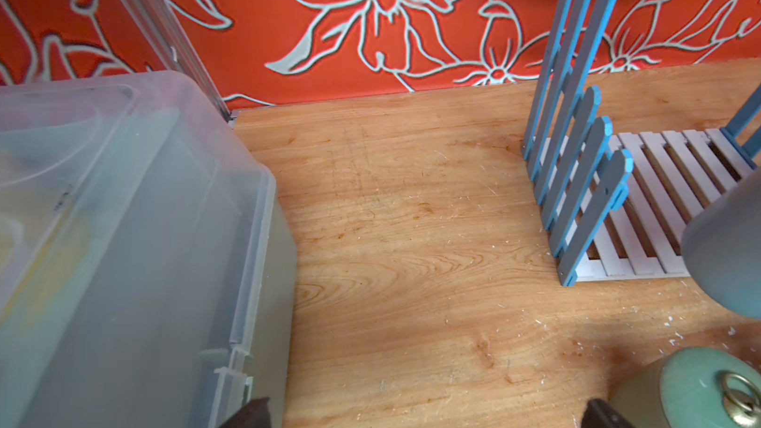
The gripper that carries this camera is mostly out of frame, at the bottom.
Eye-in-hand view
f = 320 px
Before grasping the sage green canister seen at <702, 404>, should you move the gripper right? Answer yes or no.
Yes
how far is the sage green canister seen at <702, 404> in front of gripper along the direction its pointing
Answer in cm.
In the pointing direction, the distance still to close between the jaws and the sage green canister seen at <702, 404> is 7.2 centimetres.
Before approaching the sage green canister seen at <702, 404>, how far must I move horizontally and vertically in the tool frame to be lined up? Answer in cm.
The in-plane displacement from the gripper axis to the sage green canister seen at <702, 404> amounts to 18.0 centimetres to the right and 9.5 centimetres down.
